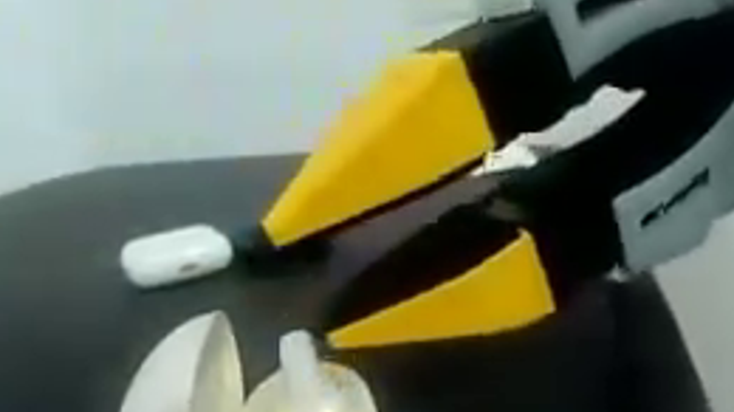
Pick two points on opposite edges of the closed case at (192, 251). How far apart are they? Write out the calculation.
True size: about 6.0 cm
Edges: (121, 270), (231, 242)
Apparent size = sqrt((231 - 121)^2 + (270 - 242)^2) = 114 px
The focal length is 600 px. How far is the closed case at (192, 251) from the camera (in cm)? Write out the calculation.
Distance from the camera = focal length * true size / apparent size = 600 * 6.0 / 114 = 31.6 cm
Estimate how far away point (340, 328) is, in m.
0.116
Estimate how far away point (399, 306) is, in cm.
11.7
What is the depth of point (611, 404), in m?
0.159
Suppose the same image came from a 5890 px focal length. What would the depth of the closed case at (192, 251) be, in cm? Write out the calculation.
Distance from the camera = focal length * true size / apparent size = 5890 * 6.0 / 114 = 310.0 cm
